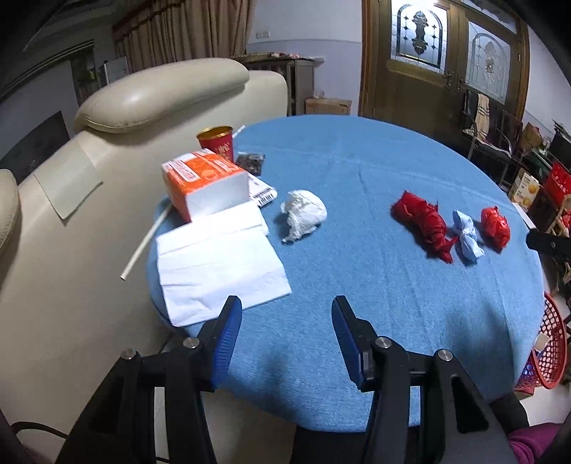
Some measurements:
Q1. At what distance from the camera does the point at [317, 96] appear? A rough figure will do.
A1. 1992 mm

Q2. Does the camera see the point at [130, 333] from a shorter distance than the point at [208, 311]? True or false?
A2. false

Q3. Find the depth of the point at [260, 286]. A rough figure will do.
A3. 214 mm

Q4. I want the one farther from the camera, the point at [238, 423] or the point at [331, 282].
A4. the point at [238, 423]

